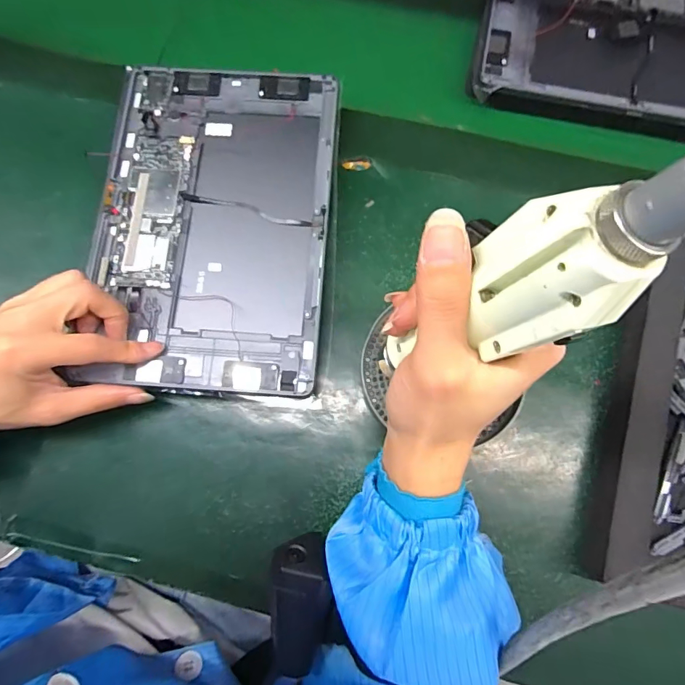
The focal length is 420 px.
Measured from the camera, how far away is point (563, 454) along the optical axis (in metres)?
0.302

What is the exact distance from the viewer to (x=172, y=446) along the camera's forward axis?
306mm

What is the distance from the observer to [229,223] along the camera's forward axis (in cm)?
31.9

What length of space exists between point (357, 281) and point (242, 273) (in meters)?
0.087

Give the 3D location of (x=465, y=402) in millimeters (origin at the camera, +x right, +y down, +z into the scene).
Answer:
(50, 24, 172)

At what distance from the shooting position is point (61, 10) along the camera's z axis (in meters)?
0.454

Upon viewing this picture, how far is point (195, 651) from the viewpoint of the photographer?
0.340m

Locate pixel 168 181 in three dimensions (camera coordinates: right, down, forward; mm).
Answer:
(-132, -122, 322)

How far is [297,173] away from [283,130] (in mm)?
40

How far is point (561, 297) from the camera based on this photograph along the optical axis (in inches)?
4.90

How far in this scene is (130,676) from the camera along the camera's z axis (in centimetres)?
27.2

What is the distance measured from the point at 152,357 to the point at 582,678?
0.355 meters

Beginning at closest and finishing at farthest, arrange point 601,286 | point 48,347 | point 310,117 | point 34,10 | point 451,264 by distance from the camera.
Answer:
point 601,286 < point 451,264 < point 48,347 < point 310,117 < point 34,10

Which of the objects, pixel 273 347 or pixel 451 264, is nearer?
pixel 451 264

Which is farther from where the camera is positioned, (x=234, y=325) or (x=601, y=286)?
(x=234, y=325)

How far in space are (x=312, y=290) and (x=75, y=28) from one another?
0.438 meters

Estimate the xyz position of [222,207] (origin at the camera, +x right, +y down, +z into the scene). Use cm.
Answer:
(-9.1, -10.3, 32.1)

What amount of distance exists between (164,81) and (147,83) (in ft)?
0.050

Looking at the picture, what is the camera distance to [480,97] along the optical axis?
0.358 m

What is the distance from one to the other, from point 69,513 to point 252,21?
1.644ft

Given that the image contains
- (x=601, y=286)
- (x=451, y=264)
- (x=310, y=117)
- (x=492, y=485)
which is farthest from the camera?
(x=310, y=117)

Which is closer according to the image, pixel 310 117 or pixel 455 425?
pixel 455 425

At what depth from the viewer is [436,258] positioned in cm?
15.4
